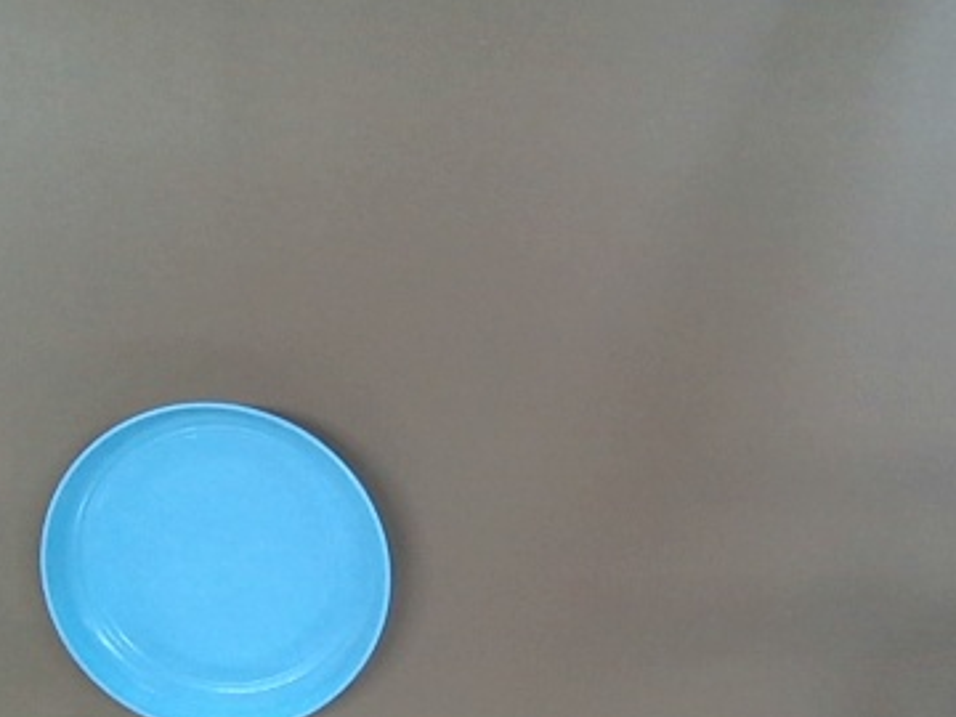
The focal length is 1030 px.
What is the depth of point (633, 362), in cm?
58.0
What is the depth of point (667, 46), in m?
0.54
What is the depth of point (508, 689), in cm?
62.3
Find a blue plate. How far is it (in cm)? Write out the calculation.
Position in the image: (213, 553)
Opposite edges: (41, 569), (389, 569)
Size in pixels = 389 − 41 = 348 px
Actual size ≈ 19.8 cm
Depth = focal length × actual size / size in pixels = 1030 × 19.8 / 348 = 58.6 cm
